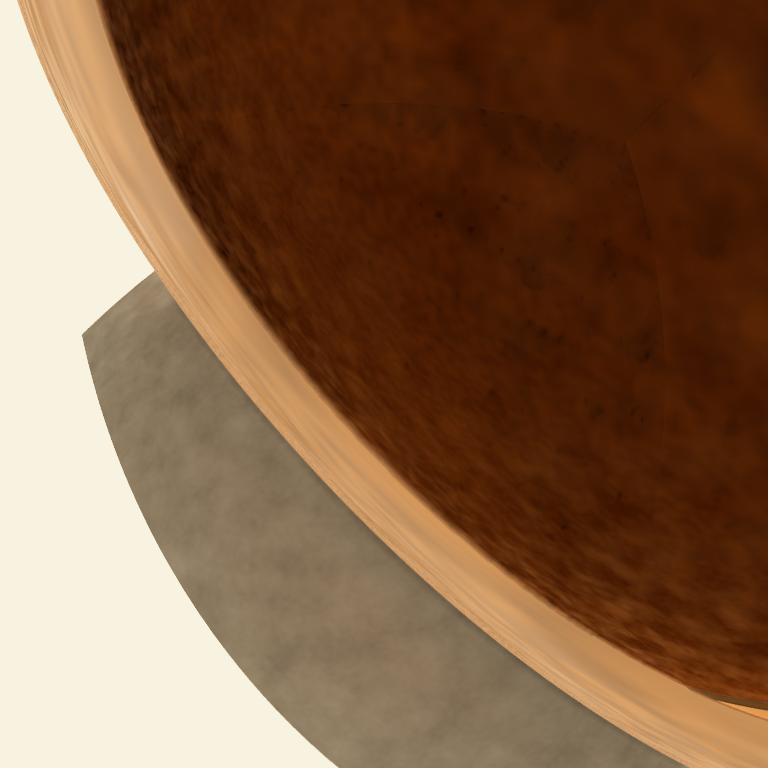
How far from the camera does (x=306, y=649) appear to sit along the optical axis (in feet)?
4.891

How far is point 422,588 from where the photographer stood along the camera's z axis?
1.629 metres

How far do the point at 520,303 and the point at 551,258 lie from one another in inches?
1.39

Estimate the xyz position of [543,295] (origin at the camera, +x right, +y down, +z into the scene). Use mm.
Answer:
(73, -41, 150)

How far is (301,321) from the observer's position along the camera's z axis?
0.489 metres

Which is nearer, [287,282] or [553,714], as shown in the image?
[287,282]

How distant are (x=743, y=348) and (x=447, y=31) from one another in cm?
15.6

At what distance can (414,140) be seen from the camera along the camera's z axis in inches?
5.41

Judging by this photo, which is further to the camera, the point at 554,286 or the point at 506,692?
the point at 506,692

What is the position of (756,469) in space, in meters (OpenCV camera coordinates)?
(0.168, 0.039, 0.095)

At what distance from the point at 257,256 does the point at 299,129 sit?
278mm

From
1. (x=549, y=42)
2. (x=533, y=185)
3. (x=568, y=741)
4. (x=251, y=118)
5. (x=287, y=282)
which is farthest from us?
(x=568, y=741)

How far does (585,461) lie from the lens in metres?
0.205

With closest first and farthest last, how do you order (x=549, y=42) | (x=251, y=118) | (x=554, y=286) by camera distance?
(x=549, y=42) < (x=554, y=286) < (x=251, y=118)

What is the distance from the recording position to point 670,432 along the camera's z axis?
133 millimetres

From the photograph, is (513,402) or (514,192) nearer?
(514,192)

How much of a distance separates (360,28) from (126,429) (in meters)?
3.022

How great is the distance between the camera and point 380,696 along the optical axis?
1331mm

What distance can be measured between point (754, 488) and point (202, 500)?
2.389 meters

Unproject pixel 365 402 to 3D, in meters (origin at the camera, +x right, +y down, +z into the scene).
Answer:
(-0.027, 0.027, 0.524)

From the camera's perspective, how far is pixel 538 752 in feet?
3.370

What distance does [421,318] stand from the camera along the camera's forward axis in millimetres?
247

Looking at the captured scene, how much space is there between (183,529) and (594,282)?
7.893 feet
